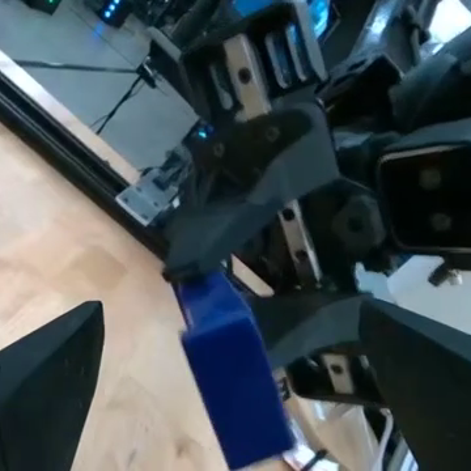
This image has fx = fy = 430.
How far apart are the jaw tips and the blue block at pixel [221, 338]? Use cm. approximately 1.9 centimeters
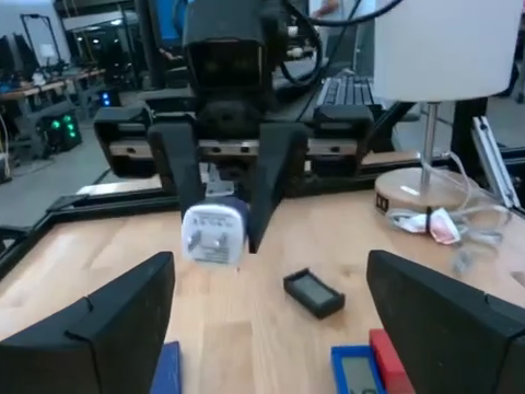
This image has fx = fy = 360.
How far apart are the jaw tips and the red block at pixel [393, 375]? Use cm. approximately 22.6 centimeters
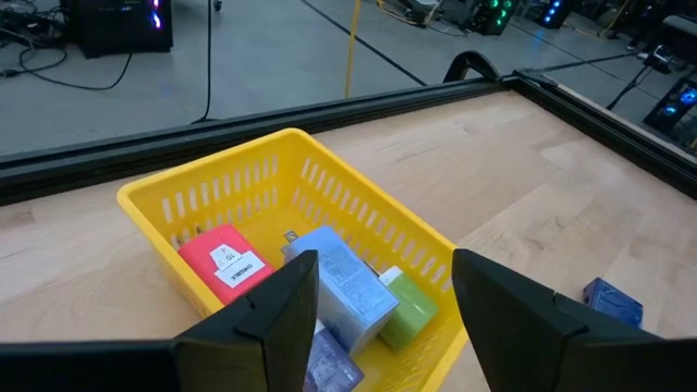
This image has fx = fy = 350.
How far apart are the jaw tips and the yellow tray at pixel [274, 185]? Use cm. approximately 14.1 centimeters
